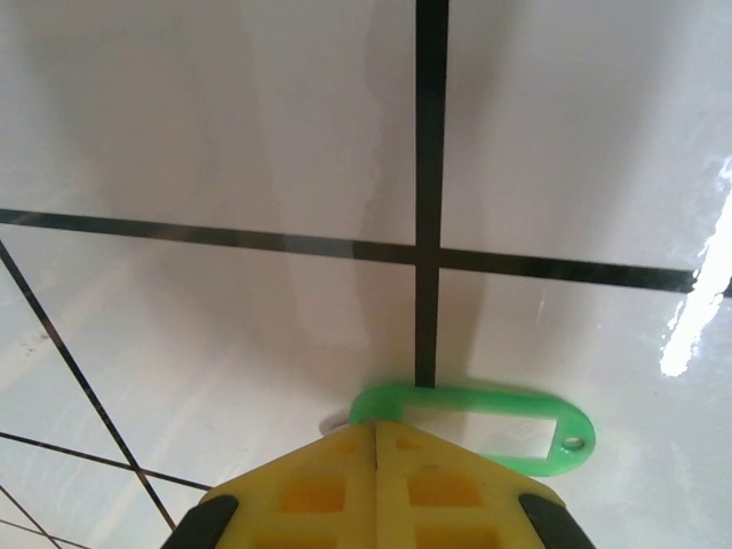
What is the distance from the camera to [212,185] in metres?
0.078

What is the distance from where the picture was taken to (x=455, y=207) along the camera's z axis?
0.068 m

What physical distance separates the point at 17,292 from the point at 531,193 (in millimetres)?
123

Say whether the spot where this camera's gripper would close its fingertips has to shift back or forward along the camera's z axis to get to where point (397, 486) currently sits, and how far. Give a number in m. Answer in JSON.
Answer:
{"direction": "back", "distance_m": 0.028}

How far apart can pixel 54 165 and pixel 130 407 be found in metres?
0.076

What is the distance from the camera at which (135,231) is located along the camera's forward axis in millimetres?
89

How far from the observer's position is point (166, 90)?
0.070 metres

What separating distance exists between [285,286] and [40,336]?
84 mm

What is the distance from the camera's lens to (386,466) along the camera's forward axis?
0.071m

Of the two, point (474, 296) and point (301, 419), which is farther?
point (301, 419)

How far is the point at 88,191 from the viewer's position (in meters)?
0.086

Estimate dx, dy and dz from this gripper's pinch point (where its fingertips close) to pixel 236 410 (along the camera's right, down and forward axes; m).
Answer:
(-0.036, -0.001, 0.023)

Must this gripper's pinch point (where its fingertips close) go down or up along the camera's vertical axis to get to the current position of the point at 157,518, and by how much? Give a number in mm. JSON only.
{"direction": "down", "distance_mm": 62}

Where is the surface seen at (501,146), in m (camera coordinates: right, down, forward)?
(0.018, -0.018, 0.061)

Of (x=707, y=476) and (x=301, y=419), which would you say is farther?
(x=301, y=419)

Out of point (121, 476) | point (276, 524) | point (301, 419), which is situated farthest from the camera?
point (121, 476)

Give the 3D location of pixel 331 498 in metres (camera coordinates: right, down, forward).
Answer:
(-0.006, 0.035, 0.072)

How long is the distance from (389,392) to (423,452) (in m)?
0.020

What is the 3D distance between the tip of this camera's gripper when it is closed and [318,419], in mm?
21

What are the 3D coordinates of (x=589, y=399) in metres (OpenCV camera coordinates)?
(0.041, 0.022, 0.082)

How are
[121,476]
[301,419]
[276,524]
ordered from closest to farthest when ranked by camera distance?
[276,524] → [301,419] → [121,476]

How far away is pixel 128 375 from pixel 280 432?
0.146 feet

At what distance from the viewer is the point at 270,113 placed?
0.067m

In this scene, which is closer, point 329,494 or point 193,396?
point 329,494

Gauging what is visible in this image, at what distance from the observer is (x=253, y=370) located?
0.104 m

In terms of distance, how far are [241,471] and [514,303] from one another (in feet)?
0.335

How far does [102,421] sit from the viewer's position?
0.142 metres
